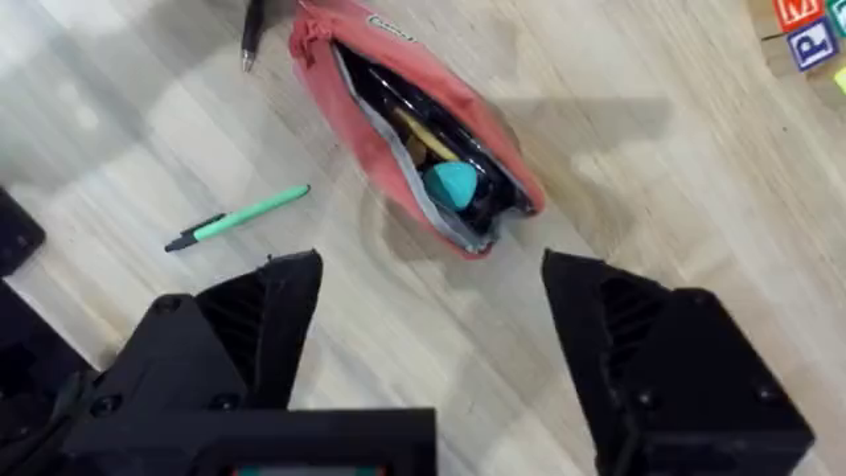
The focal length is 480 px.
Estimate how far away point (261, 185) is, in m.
0.43
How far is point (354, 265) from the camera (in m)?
0.44
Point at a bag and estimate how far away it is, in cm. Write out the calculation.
Location: (378, 132)
Opposite edges: (357, 158), (456, 74)
Span in the image = sqrt((456 - 357)**2 + (158 - 74)**2) = 130 px
Physical span ~ 8.9 cm
Depth = focal length * physical span / span in the image = 480 * 8.9 / 130 = 32.9 cm
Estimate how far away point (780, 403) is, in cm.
10.4
